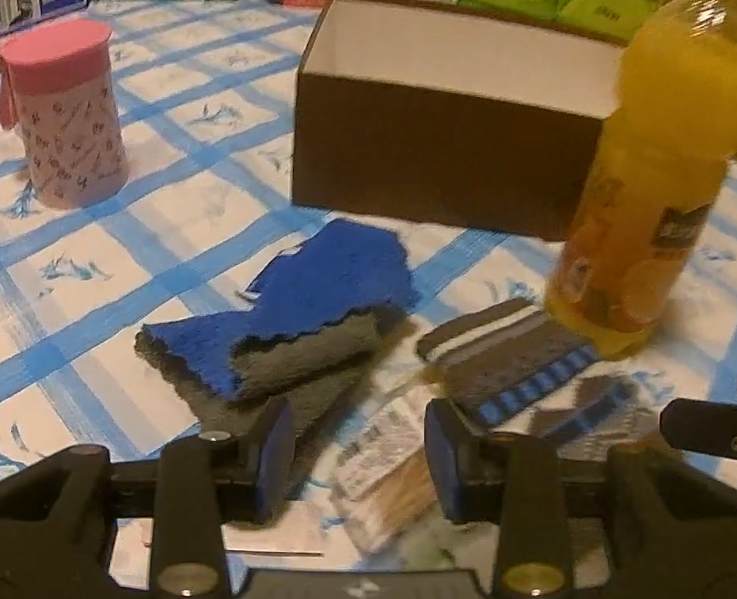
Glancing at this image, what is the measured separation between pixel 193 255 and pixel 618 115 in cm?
30.3

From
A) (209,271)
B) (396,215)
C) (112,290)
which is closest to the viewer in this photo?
(112,290)

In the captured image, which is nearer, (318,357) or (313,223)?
(318,357)

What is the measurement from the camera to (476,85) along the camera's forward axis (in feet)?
2.068

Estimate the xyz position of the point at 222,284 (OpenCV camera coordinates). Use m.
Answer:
(-0.101, -0.010, 0.399)

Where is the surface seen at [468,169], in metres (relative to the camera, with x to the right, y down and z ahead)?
(0.075, -0.098, 0.435)

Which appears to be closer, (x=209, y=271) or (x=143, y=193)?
(x=209, y=271)

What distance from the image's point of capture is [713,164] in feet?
0.966

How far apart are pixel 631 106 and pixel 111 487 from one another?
318 mm

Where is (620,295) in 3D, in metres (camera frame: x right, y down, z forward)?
(0.163, -0.001, 0.359)

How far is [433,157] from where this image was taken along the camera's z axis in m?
0.431

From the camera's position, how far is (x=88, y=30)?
39.0cm

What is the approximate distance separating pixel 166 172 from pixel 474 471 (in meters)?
0.457

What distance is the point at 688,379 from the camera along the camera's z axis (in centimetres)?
38.3

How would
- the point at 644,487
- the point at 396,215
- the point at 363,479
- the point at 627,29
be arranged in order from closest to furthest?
1. the point at 644,487
2. the point at 363,479
3. the point at 396,215
4. the point at 627,29

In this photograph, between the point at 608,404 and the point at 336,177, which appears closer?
the point at 608,404

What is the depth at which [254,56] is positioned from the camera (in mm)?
686

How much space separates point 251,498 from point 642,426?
246mm

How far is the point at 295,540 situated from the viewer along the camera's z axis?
0.908ft

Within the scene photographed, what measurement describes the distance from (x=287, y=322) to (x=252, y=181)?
230mm

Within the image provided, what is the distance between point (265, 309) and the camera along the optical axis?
29.8cm

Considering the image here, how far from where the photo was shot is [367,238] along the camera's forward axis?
362mm

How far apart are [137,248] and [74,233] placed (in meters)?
0.058
